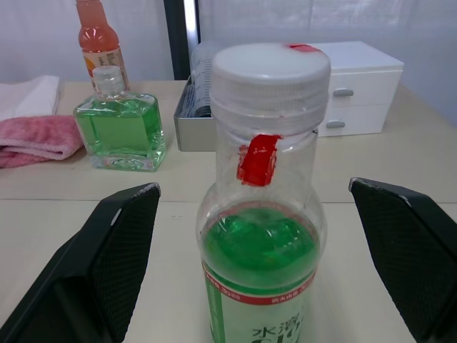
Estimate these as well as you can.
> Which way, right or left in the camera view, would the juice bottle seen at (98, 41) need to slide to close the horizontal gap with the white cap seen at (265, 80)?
right
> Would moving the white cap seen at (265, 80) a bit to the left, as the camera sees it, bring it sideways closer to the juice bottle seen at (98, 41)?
yes
